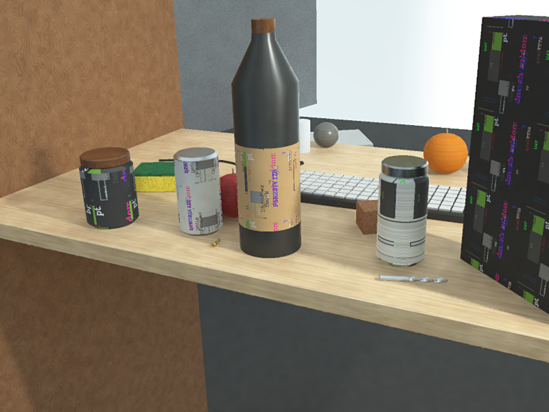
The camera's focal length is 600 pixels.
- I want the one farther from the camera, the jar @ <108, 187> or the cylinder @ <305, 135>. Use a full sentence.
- When the jar @ <108, 187> and the cylinder @ <305, 135> are compared by camera distance, the farther is the cylinder.
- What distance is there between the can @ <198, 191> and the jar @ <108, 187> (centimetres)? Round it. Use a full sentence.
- Going straight from the can @ <198, 191> to the jar @ <108, 187> covers 14cm.
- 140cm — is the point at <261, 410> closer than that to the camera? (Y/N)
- N
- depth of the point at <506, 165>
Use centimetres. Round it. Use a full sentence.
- The point at <506, 165> appears at a camera distance of 69cm.
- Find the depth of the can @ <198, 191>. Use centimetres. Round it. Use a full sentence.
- The can @ <198, 191> lies at roughly 87cm from the camera.
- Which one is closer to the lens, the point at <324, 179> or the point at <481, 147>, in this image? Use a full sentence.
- Between the point at <324, 179> and the point at <481, 147>, the one that comes first in depth is the point at <481, 147>.
